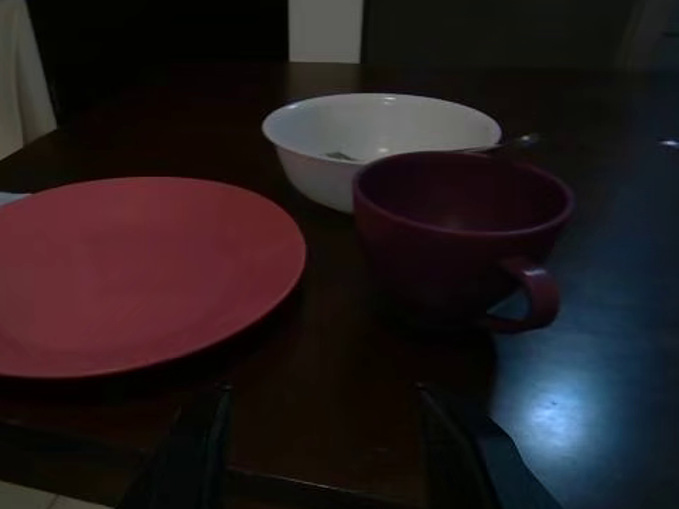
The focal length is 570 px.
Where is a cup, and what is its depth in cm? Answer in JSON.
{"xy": [466, 253], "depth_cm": 23.3}
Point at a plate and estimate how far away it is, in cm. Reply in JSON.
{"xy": [101, 277], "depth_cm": 33.3}
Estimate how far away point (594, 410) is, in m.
0.239
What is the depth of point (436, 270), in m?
0.244
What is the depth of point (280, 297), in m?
0.277
